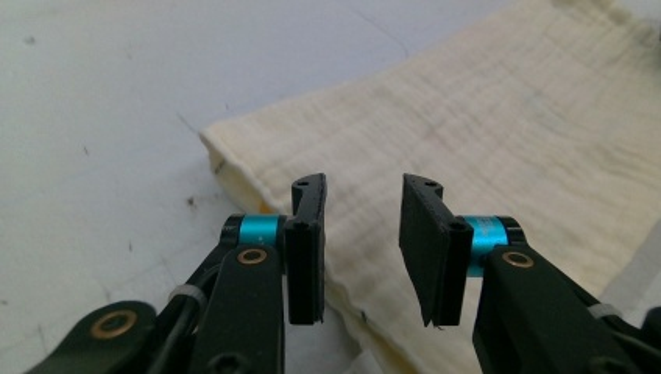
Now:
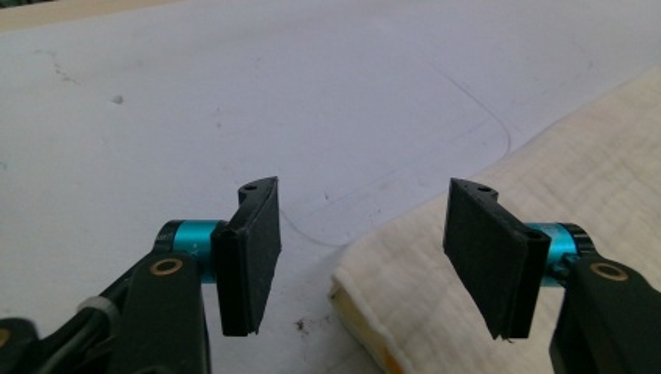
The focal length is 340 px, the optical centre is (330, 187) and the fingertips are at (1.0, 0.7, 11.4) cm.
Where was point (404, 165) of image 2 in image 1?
[303, 80]
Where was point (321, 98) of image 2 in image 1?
[230, 32]
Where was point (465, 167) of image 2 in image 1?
[360, 76]
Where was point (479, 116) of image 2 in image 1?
[381, 40]
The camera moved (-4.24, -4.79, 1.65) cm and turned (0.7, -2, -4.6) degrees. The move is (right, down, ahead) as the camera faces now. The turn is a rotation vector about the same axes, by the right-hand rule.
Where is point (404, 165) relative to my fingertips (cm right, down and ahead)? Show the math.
In image 1: (303, 80)
Lens distortion: small
Corrected for the turn = (303, 80) rotated by (-0.7, 2, 4.6) degrees = (323, 83)
Disparity in y = 83 - 165 = -82 px
Pixels from centre = 83 - 187 = -104 px
Depth = (focal length · move down - pixels from centre · move ahead) / disparity = (340 · (-4.79) - (-104) · 1.65) / (-82) = (-1628.6 - (-171.6)) / (-82) = -1457 / (-82) = 17.8 cm
Right of the camera = (x - centre x) · depth / focal length = (404 - 330) · 17.8 / 340 = 3.9 cm
Down from the camera = (y - centre y) · depth / focal length = (165 - 187) · 17.8 / 340 = -1.2 cm
From the fingertips = (right, down, depth) - fingertips = (3.9, -1.2, 17.8) - (1.0, 0.7, 11.4) = (2.9, -1.9, 6.4) cm
Between the fingers? no
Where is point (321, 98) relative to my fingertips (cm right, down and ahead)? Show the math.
In image 1: (230, 32)
Lens distortion: small
Corrected for the turn = (230, 32) rotated by (-0.7, 2, 4.6) degrees = (256, 31)
Disparity in y = 31 - 98 = -67 px
Pixels from centre = 31 - 187 = -156 px
Depth = (focal length · move down - pixels from centre · move ahead) / disparity = (340 · (-4.79) - (-156) · 1.65) / (-67) = (-1628.6 - (-257.4)) / (-67) = -1371.2 / (-67) = 20.5 cm
Right of the camera = (x - centre x) · depth / focal length = (321 - 330) · 20.5 / 340 = -0.5 cm
Down from the camera = (y - centre y) · depth / focal length = (98 - 187) · 20.5 / 340 = -5.4 cm
From the fingertips = (right, down, depth) - fingertips = (-0.5, -5.4, 20.5) - (1.0, 0.7, 11.4) = (-1.5, -6.1, 9.1) cm
Between the fingers? no
